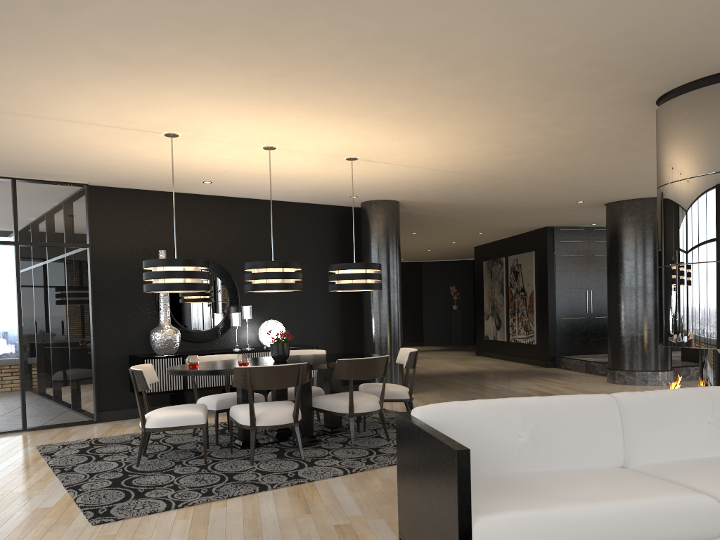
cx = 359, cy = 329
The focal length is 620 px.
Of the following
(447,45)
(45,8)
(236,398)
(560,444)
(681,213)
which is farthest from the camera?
(236,398)

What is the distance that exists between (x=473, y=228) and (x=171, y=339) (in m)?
6.80

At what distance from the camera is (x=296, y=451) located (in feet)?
17.7

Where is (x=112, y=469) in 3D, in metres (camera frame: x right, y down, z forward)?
(-1.95, 1.10, 4.90)

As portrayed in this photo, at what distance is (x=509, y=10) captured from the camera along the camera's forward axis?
125 inches

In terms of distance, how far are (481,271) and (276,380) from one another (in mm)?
11020

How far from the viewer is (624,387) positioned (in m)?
9.02

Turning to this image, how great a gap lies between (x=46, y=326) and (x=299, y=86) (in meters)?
4.38

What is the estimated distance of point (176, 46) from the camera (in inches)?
138

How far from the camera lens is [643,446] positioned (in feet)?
9.31

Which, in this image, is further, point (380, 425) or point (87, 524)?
point (380, 425)

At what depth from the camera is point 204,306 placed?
309 inches

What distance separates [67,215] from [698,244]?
20.6 feet

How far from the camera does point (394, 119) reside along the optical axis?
195 inches

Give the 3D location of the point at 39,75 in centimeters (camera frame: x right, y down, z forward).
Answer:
(-200, -158, 387)

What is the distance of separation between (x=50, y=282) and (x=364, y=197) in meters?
4.01

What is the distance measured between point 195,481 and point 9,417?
341 centimetres

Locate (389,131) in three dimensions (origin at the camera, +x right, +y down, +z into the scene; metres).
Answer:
(0.25, -1.69, 5.28)

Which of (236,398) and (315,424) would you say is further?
(315,424)

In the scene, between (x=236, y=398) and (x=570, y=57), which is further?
(x=236, y=398)

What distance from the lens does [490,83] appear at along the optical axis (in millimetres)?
4212

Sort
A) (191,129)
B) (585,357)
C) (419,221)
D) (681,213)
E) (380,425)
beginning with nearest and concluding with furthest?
(681,213)
(191,129)
(380,425)
(419,221)
(585,357)

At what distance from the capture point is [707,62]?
12.9 feet
